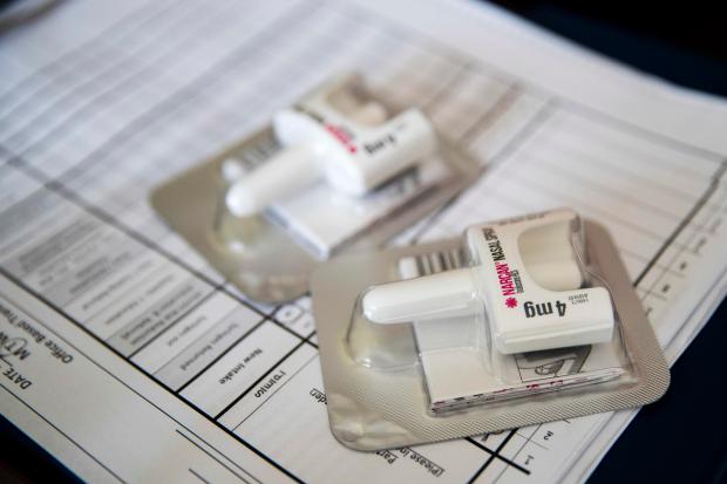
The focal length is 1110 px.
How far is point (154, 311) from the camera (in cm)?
30.6
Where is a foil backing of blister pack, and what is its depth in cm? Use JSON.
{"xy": [403, 388], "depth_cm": 27.6}
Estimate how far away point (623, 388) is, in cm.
27.2
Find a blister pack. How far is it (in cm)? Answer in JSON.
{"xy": [481, 332], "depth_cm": 27.6}
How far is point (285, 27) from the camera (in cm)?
40.6
